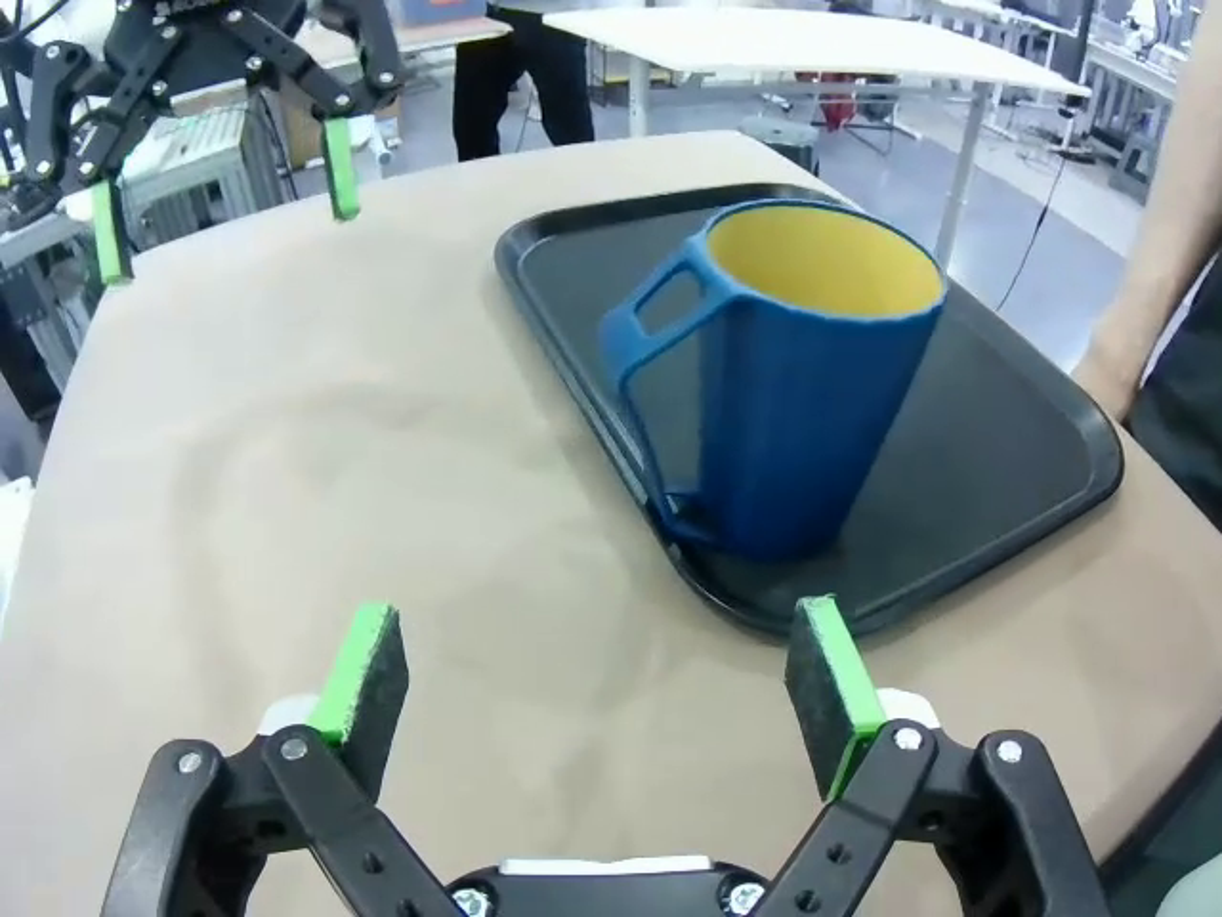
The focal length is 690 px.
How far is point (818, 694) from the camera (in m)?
0.117
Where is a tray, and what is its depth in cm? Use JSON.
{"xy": [999, 453], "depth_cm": 30.6}
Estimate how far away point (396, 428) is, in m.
0.319
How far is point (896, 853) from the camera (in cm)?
18.4
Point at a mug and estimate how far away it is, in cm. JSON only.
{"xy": [821, 400], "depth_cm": 19.7}
